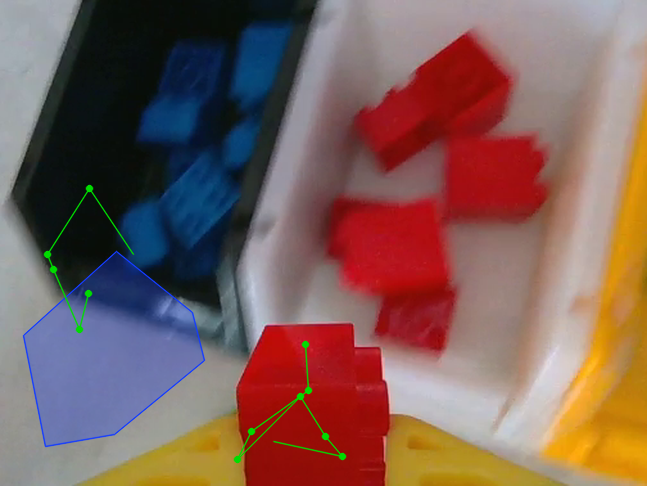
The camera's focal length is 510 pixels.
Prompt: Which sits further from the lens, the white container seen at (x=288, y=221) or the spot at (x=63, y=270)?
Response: spot at (x=63, y=270)

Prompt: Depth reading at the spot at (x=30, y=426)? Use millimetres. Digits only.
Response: 286

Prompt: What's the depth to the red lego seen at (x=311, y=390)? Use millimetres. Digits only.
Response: 77

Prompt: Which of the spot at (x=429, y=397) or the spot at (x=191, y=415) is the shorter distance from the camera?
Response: spot at (x=429, y=397)

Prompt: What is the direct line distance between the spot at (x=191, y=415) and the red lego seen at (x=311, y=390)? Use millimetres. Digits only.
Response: 211

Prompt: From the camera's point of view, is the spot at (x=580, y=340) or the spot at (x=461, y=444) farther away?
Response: spot at (x=580, y=340)

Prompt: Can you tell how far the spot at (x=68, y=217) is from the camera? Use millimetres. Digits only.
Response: 252

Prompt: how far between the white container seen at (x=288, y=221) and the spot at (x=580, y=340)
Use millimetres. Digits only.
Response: 111

